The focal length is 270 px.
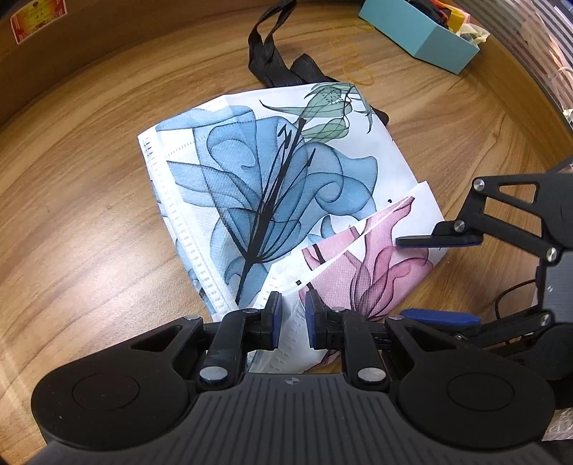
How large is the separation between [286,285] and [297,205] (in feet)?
0.182

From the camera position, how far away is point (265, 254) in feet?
0.544

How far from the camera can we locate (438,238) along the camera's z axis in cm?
15.9

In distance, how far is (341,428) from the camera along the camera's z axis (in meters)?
0.042

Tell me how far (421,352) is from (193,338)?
0.233 ft

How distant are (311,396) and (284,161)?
0.528ft

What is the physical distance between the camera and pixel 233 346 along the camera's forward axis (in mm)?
73

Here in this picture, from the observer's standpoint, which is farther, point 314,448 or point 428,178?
point 428,178

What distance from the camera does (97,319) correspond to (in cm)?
13.0

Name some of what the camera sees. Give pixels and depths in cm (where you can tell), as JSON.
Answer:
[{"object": "teal box", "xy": [419, 32]}, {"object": "wooden table", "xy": [78, 214]}, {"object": "shopping bag", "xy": [279, 186], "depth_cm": 18.1}]

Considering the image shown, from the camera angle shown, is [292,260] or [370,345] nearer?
[370,345]

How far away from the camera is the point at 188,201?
0.164 meters

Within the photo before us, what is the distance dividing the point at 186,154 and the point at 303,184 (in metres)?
0.087

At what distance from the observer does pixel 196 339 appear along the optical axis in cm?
8.2

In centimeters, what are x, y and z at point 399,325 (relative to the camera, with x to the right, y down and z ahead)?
(3.8, 3.3, 8.7)

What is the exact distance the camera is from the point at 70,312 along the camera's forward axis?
126 mm

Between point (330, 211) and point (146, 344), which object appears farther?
point (330, 211)

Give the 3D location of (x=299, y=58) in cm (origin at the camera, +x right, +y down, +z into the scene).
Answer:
(0.7, -18.1, 23.4)
